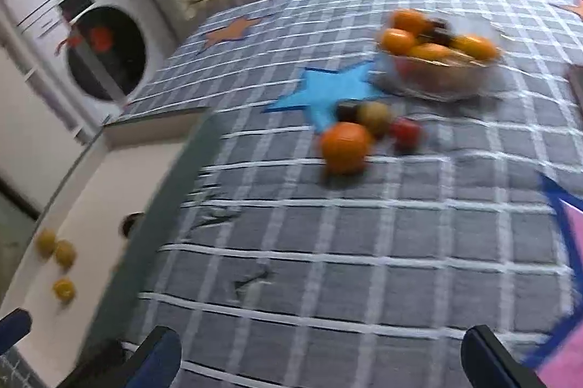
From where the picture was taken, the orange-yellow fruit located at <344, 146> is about 0.224 m away.
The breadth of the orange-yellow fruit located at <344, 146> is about 0.034 m.
